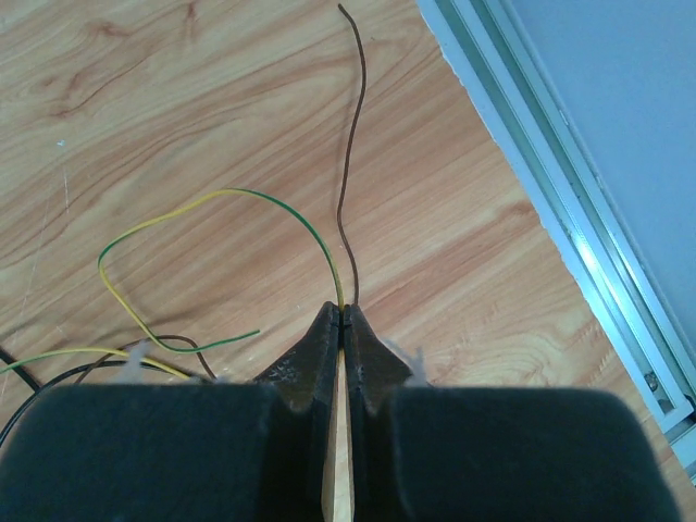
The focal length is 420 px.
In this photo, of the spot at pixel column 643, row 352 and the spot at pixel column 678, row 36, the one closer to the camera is the spot at pixel column 678, row 36.
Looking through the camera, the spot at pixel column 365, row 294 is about 22 cm away.
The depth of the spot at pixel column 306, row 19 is 21 cm.
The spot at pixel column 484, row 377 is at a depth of 23 cm.
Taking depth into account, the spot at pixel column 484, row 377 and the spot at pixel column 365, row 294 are 8 cm apart.
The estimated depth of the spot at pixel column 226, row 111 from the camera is 21 cm.
